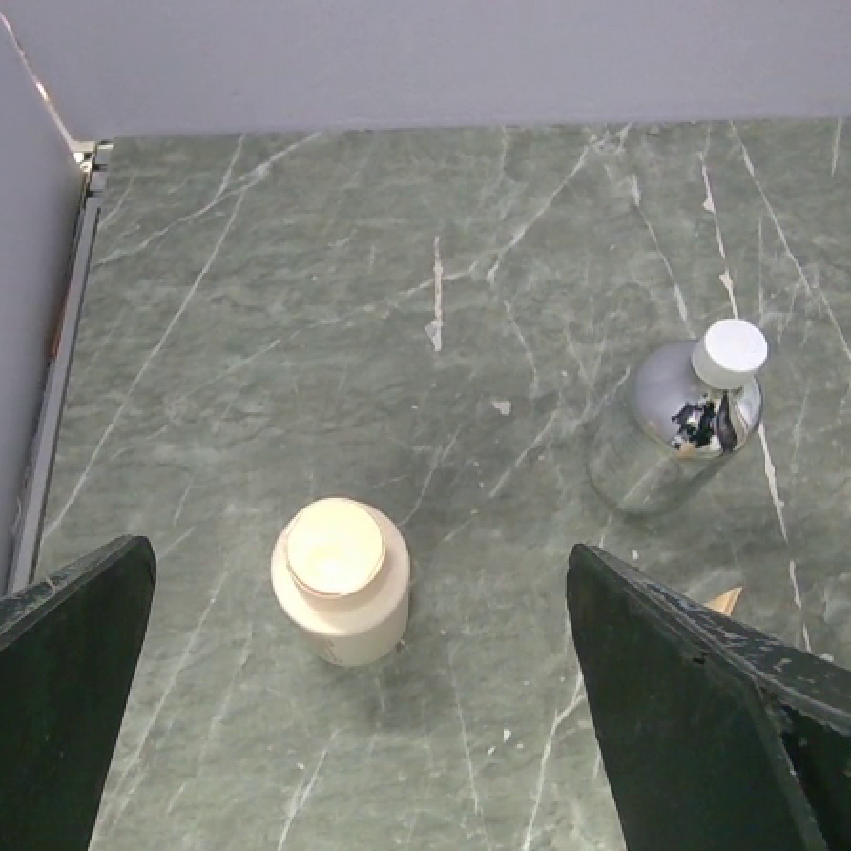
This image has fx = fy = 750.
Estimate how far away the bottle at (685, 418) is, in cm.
41.1
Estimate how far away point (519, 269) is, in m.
0.58
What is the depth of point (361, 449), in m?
0.53
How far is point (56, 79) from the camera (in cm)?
60.6
